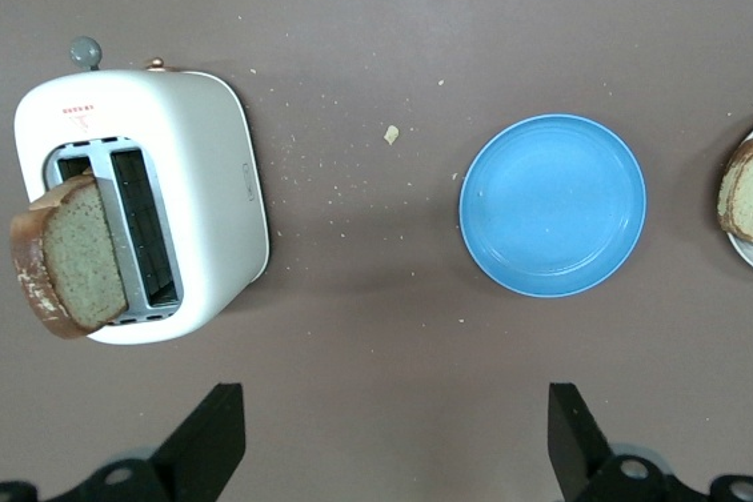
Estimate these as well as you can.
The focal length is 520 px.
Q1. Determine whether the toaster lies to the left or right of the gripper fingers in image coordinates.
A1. left

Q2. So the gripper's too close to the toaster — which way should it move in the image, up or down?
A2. down

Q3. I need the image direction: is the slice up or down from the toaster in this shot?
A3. down

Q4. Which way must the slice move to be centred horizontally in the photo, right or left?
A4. right

